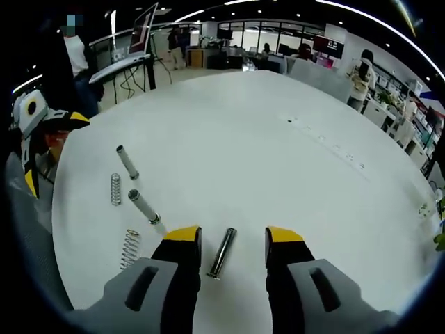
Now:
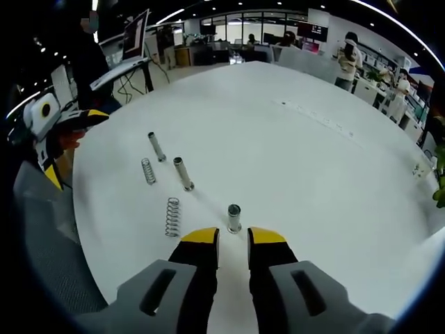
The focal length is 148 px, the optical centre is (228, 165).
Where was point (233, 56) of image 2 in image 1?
[246, 64]
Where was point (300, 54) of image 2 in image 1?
[313, 68]
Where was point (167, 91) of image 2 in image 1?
[166, 93]
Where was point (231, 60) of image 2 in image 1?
[244, 67]
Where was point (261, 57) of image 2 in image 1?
[273, 67]
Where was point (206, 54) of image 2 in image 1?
[219, 58]
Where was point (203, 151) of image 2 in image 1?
[180, 174]
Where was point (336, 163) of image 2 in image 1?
[342, 205]
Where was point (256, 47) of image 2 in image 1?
[271, 57]
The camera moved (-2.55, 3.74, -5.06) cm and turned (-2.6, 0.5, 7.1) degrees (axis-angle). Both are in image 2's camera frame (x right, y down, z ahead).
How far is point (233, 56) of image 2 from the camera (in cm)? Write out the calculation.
In image 1: (246, 64)
Lens distortion: too large to triangulate
Depth by eye ≈ 392.0 cm
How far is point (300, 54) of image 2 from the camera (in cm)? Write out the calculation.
In image 1: (313, 68)
Lens distortion: too large to triangulate
Depth by eye ≈ 74.1 cm
